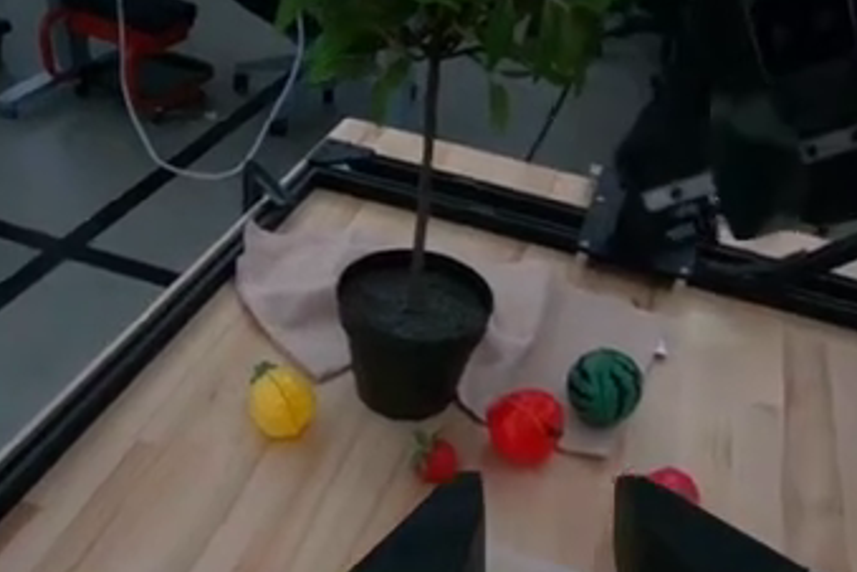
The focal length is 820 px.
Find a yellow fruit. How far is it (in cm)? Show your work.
Location: (284, 398)
Opposite edges: (281, 365), (281, 439)
Size in the image = 439 − 365 = 74 px
Physical size ≈ 5.6 cm
Depth = focal length × physical size ÷ size in the image = 820 × 5.6 ÷ 74 = 62.1 cm
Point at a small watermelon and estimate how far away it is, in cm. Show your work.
Location: (605, 385)
Opposite edges: (604, 348), (604, 429)
Size in the image = 429 − 348 = 81 px
Physical size ≈ 6.5 cm
Depth = focal length × physical size ÷ size in the image = 820 × 6.5 ÷ 81 = 65.8 cm
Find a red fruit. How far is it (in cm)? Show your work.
Location: (524, 423)
Opposite edges: (524, 388), (524, 466)
Size in the image = 466 − 388 = 78 px
Physical size ≈ 5.9 cm
Depth = focal length × physical size ÷ size in the image = 820 × 5.9 ÷ 78 = 62.0 cm
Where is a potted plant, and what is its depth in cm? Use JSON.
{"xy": [413, 332], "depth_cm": 61.1}
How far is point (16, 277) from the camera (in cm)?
202.8
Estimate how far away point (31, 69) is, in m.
2.866
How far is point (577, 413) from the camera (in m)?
0.687
